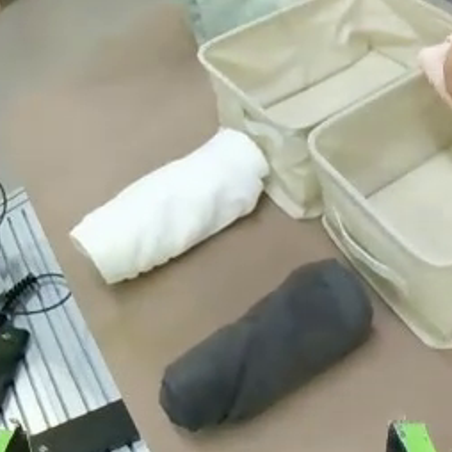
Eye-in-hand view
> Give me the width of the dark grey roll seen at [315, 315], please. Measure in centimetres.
8.2 centimeters
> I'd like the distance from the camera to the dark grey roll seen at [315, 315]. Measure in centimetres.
57.7 centimeters
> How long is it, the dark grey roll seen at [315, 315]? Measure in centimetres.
21.3 centimeters
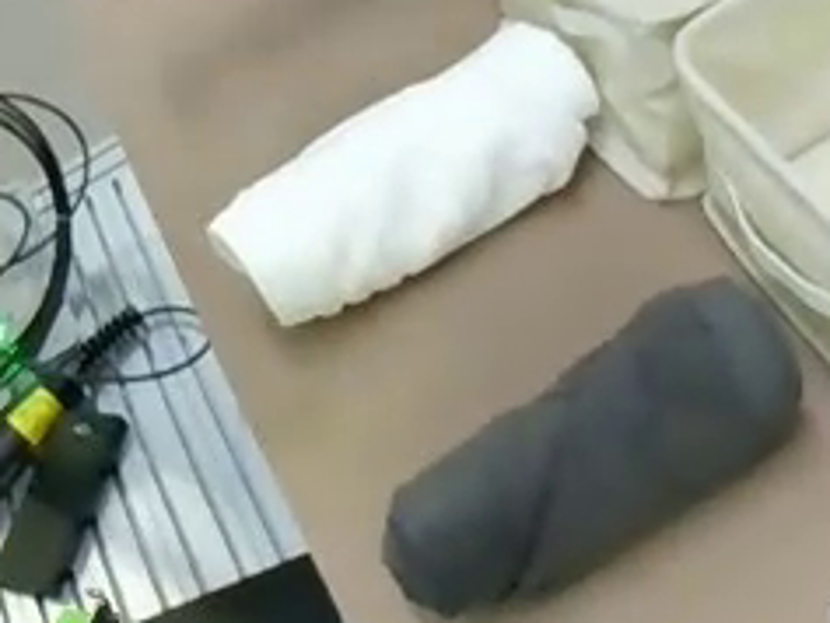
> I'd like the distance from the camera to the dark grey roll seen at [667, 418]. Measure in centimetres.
57.2 centimeters
